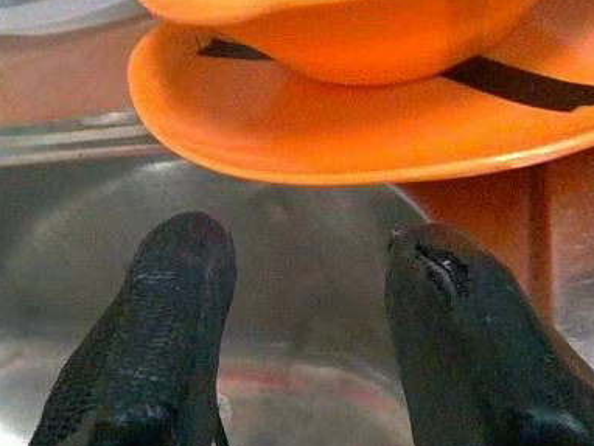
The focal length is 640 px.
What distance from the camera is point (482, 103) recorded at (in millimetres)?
201

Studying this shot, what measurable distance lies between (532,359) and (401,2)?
0.348ft

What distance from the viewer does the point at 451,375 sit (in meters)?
0.07

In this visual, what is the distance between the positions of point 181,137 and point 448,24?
99mm

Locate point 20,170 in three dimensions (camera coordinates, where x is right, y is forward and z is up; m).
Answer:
(-0.137, 0.302, 0.026)

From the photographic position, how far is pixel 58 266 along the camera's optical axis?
34.8 centimetres

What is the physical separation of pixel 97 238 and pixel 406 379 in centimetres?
25.6

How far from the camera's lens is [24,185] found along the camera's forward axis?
1.013ft

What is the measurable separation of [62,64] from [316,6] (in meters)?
0.28

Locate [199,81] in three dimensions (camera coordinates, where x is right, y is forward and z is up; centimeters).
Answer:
(-4.2, 26.7, 6.1)

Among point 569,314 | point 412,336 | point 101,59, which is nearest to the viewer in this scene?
point 412,336

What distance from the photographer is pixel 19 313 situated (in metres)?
0.39

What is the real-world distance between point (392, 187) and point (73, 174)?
0.537 ft

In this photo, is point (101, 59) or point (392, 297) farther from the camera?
point (101, 59)

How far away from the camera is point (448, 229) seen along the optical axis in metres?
0.10

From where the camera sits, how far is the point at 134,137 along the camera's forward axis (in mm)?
277

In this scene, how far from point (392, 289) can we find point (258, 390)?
0.26m

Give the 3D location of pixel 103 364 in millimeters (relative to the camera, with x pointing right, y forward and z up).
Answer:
(-20, 65, -15)

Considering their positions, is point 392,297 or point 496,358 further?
point 392,297

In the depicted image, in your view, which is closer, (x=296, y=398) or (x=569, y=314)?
(x=569, y=314)

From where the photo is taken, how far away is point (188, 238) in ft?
0.28

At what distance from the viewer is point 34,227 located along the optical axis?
1.076 feet

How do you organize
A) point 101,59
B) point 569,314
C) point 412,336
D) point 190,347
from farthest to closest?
point 101,59 → point 569,314 → point 412,336 → point 190,347
